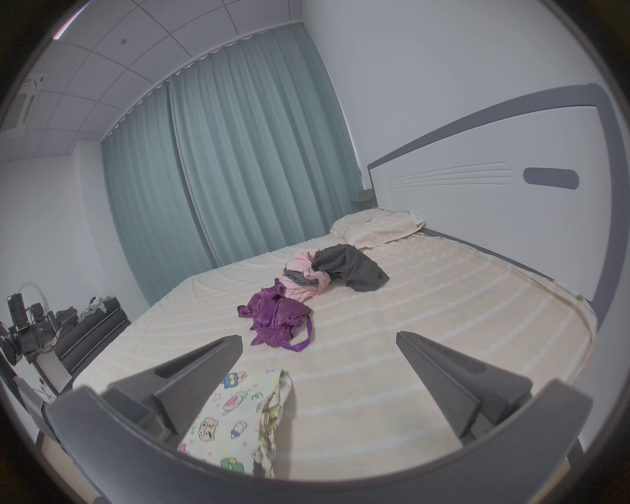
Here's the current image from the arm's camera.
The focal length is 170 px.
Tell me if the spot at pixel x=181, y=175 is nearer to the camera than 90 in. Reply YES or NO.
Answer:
YES
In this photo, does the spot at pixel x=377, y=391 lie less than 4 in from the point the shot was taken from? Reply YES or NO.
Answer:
NO
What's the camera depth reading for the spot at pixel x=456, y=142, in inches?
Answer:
15.7
